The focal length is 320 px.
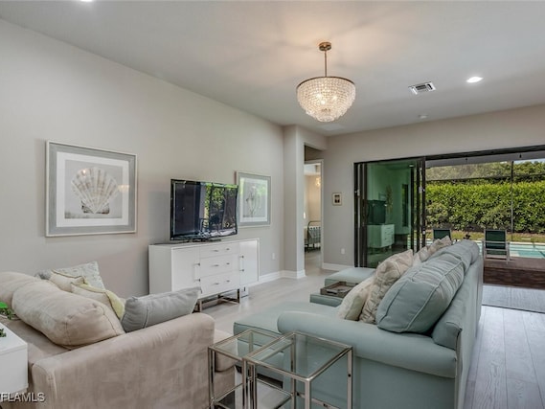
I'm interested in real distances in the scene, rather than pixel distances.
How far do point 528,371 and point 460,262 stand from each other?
118 cm

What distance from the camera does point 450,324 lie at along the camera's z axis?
1339mm

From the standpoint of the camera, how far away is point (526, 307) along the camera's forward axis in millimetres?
3879

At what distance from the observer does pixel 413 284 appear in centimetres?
149

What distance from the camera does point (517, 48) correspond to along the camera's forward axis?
3041 millimetres

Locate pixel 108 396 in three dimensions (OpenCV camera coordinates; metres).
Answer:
(-0.70, 0.82, 1.40)

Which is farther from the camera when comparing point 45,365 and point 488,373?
point 488,373

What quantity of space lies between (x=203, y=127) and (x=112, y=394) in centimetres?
369

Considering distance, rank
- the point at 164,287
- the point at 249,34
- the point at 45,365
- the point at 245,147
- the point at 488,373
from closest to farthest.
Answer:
the point at 45,365 < the point at 488,373 < the point at 249,34 < the point at 164,287 < the point at 245,147

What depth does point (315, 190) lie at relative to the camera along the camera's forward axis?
439 inches

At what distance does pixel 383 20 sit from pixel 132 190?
3.06m

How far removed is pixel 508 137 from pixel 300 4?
14.3ft

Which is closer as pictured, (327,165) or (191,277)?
(191,277)

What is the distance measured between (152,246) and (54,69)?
78.7 inches

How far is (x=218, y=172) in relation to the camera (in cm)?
478

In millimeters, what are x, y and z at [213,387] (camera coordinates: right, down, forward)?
(-299, 928, 1633)

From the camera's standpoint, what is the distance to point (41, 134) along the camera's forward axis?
9.89 feet

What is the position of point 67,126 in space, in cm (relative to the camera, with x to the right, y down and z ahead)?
(-199, -75, 319)

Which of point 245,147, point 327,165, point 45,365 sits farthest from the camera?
point 327,165

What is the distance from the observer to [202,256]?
12.7ft

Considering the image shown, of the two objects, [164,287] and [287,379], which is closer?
[287,379]

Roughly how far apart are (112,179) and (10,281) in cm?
170

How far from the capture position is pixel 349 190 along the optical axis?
260 inches
